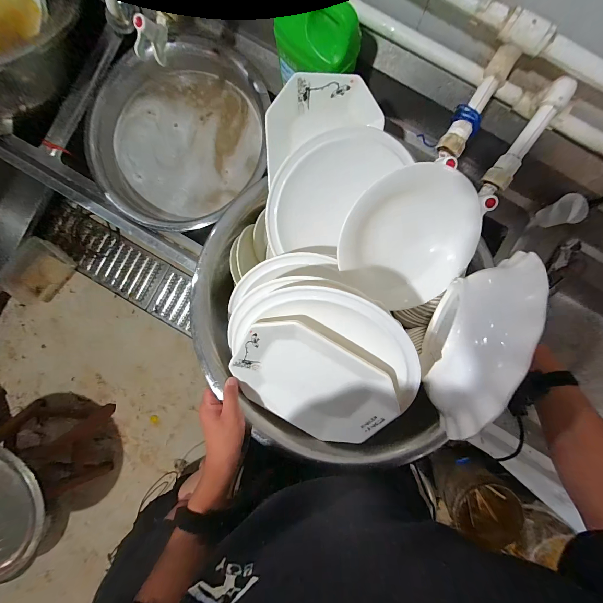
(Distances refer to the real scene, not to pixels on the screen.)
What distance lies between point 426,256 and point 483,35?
37.6 centimetres

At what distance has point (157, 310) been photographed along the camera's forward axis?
4.778 ft

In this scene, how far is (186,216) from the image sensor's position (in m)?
0.711

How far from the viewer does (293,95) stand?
1.379 feet

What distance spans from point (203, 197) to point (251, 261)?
323mm

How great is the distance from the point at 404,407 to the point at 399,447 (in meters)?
0.119

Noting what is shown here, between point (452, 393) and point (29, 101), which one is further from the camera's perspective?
point (29, 101)

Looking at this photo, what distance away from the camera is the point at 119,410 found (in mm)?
1497

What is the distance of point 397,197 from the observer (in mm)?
415

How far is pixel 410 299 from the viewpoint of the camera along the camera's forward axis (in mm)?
480

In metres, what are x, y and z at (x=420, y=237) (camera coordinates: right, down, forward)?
(0.199, -0.107, 0.447)

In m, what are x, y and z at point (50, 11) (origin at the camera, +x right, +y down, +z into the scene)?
(-0.641, -0.740, 0.680)

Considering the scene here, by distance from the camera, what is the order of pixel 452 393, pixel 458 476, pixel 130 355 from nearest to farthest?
pixel 452 393
pixel 458 476
pixel 130 355

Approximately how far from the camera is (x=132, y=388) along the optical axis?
58.63 inches

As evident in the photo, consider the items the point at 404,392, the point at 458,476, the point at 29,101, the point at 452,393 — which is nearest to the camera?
the point at 452,393

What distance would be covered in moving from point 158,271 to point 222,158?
38.04 inches

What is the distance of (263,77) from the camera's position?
0.648m

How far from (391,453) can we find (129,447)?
1629 millimetres

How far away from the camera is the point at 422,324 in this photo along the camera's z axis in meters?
0.551

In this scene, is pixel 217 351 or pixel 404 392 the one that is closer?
pixel 404 392

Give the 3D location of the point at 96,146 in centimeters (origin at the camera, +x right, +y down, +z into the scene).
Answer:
(-51.9, -39.3, 67.5)

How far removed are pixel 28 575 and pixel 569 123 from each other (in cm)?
319.3

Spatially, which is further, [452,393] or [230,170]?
[230,170]
